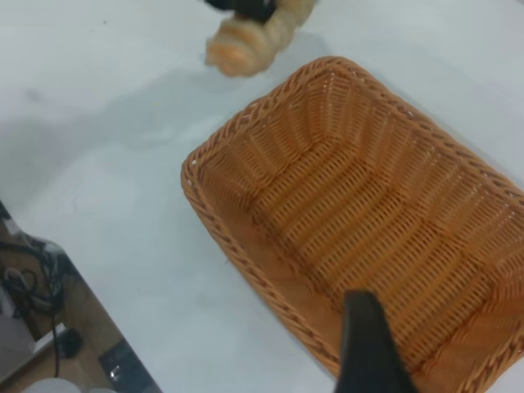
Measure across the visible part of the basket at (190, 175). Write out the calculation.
Real size ≈ 28.7 cm
Edges: (255, 101), (507, 369)
Size in pixels = √((507 - 255)² + (369 - 101)²) = 368 px
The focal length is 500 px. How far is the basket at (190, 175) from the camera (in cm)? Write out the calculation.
Distance from the camera = focal length × real size / size in pixels = 500 × 28.7 / 368 = 39.0 cm
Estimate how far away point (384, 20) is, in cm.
58.0
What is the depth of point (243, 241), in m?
0.431
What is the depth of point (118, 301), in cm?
49.0
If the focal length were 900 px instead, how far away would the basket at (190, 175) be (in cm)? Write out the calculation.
Distance from the camera = focal length × real size / size in pixels = 900 × 28.7 / 368 = 70.2 cm
